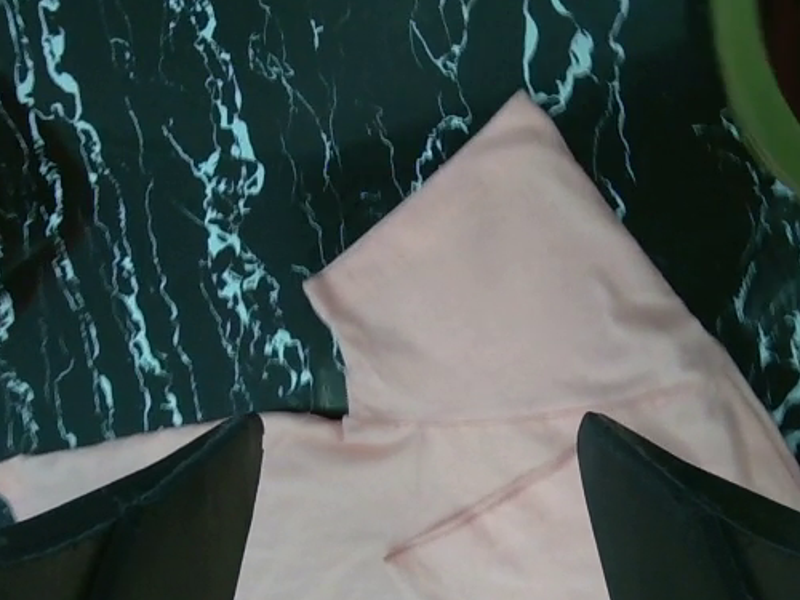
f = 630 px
[request] How far must the jaws travel forward to reach the level of the cloth at (421, 588)?
[reply] 2.5 in
